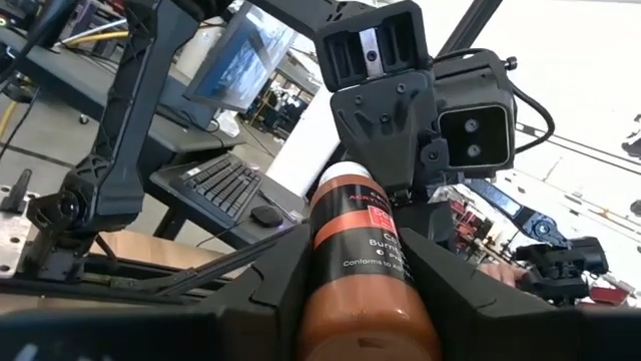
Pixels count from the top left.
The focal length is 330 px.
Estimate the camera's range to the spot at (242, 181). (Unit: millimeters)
971 mm
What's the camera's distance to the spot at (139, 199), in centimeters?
39.7 cm
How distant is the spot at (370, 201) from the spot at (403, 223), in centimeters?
10.5 cm
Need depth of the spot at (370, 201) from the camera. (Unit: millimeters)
110 mm
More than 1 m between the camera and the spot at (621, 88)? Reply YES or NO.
YES
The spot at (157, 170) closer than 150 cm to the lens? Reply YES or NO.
YES
